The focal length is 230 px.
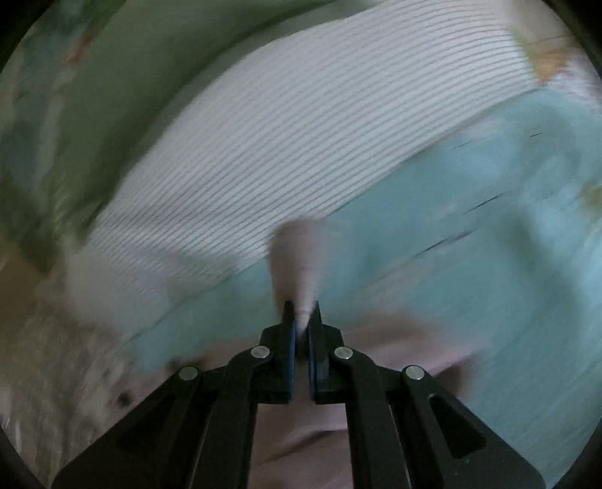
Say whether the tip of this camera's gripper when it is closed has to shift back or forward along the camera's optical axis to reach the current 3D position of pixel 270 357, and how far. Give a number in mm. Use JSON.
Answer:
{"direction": "back", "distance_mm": 54}

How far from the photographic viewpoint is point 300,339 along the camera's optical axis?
0.343ft

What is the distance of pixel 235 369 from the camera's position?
68 millimetres

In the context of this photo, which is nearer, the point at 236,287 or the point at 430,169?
the point at 430,169

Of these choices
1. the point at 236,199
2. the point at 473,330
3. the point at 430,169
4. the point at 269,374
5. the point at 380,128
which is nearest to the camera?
the point at 269,374

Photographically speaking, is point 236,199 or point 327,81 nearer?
point 327,81

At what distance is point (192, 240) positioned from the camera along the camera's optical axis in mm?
391

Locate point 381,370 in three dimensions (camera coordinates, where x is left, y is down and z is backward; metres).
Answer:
(-0.029, 0.044, -0.071)

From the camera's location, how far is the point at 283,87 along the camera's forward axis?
10.54 inches

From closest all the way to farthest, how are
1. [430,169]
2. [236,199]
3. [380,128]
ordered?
1. [430,169]
2. [380,128]
3. [236,199]

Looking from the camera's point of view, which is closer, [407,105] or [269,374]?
[269,374]

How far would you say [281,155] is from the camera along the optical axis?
1.040ft

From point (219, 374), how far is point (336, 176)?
31.2 cm

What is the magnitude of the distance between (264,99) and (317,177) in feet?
0.467

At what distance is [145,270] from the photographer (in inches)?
16.70

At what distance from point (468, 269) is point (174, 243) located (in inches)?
17.74

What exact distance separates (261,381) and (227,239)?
0.349m

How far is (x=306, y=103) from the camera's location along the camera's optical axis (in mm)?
278

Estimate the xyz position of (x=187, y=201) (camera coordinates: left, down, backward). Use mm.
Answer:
(189, -78, -349)

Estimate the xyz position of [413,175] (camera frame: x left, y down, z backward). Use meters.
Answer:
(-0.149, -0.094, -0.266)

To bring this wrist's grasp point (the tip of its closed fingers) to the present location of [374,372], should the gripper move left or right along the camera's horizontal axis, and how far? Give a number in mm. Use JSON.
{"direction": "right", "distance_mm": 24}

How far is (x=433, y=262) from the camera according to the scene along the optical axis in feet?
0.636

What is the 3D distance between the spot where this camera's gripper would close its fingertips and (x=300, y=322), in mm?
21

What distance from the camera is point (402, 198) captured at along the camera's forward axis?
26.0 centimetres

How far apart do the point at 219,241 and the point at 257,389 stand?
35.9 cm

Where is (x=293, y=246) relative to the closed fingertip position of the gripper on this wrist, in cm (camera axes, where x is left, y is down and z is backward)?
(0.5, -3.7, -1.2)

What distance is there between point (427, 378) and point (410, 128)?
0.336 m
